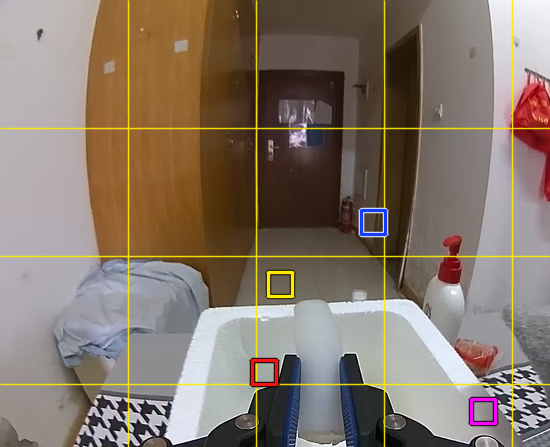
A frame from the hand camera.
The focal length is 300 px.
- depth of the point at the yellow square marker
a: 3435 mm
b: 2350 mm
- b
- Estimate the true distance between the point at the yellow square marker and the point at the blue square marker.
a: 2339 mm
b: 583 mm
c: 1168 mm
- c
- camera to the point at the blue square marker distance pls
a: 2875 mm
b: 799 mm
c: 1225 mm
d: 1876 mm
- a
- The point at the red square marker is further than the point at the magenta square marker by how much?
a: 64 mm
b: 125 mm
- b
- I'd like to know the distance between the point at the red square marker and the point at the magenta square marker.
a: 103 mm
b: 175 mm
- b
